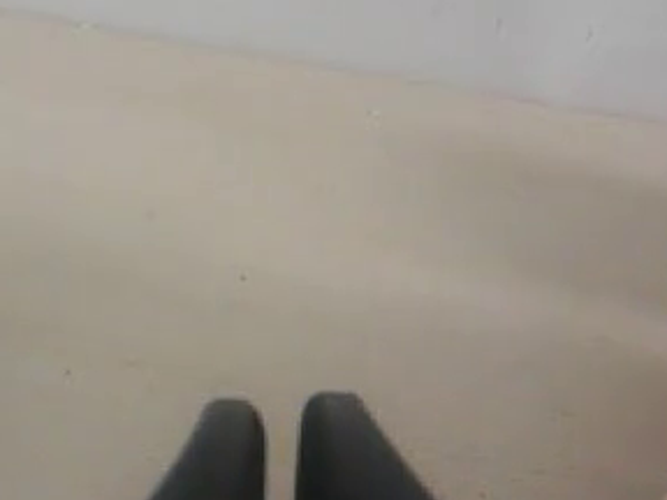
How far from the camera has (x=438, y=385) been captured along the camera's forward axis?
1.453 ft

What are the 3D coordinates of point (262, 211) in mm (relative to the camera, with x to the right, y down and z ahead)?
(-33, -18, 533)

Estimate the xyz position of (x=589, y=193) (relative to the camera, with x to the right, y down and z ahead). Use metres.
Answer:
(0.133, -0.030, 0.602)

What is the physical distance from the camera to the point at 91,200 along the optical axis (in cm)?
51.7

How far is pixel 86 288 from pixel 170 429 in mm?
90

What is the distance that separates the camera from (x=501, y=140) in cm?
64.0

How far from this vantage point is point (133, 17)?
0.674 metres

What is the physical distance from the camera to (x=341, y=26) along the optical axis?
0.669 metres

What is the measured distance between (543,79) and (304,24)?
0.477ft

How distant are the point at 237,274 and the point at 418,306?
78 mm

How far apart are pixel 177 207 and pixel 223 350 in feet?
0.355

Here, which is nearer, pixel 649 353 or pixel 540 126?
pixel 649 353

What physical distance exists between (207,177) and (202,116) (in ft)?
0.216

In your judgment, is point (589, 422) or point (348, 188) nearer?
point (589, 422)

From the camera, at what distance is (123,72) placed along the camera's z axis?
2.096 feet

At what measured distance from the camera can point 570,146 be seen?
649 mm

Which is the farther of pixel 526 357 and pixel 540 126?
pixel 540 126

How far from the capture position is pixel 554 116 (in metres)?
0.679

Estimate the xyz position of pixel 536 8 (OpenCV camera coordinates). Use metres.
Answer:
(0.115, -0.138, 0.654)

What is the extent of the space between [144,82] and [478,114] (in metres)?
0.193

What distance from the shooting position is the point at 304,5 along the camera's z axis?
66.3 centimetres
